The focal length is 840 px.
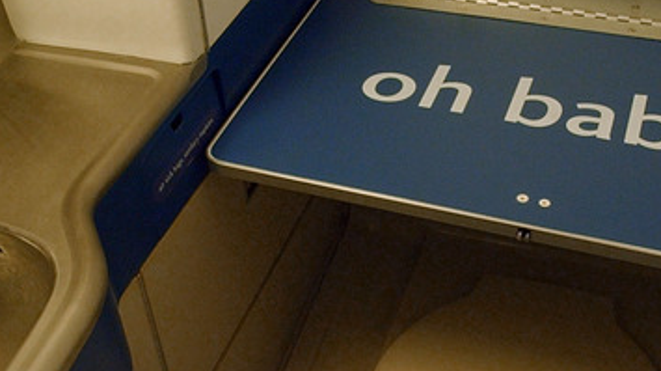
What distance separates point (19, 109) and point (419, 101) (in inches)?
20.8

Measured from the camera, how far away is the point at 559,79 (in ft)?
3.91

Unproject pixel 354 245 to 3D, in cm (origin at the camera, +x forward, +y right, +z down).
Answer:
(178, 5, 13)

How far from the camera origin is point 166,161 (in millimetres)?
1024

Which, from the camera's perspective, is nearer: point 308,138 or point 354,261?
point 308,138

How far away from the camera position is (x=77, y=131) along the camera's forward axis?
1.00 metres

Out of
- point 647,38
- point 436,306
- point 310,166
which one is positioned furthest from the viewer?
point 436,306

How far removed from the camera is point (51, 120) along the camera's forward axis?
1.02m

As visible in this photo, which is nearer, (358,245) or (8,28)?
(8,28)

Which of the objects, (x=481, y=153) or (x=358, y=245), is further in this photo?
(x=358, y=245)

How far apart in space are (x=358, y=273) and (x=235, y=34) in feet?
2.31

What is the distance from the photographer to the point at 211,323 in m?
1.24

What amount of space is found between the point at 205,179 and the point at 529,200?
437 mm

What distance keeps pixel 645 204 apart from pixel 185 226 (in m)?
0.57

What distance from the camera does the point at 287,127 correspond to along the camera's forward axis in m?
1.13

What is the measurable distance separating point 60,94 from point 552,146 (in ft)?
2.07

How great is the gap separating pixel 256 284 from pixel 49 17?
54cm

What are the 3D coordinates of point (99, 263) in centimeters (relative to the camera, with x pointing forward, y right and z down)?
(82, -23, 8)

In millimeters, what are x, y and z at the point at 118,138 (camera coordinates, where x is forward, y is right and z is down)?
(959, -246, -54)

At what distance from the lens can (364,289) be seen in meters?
1.69

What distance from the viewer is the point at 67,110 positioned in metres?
1.03

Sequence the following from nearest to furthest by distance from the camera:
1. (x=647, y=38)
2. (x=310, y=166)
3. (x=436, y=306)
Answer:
(x=310, y=166)
(x=647, y=38)
(x=436, y=306)

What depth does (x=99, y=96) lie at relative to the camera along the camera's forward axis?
1050 mm
